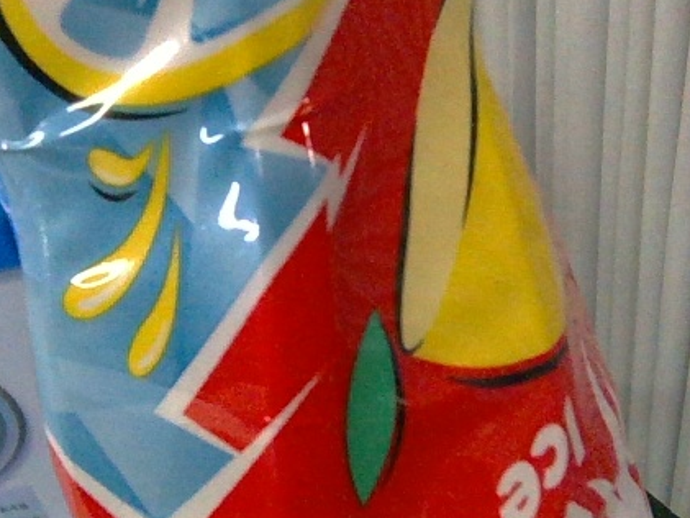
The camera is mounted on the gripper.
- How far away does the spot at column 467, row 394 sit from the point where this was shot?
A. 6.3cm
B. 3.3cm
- A
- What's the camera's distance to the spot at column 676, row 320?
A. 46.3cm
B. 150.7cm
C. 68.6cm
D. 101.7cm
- A
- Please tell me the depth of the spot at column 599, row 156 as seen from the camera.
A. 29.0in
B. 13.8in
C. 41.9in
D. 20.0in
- D
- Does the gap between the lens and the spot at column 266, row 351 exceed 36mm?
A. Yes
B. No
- A
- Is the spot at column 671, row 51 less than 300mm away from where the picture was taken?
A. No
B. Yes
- A
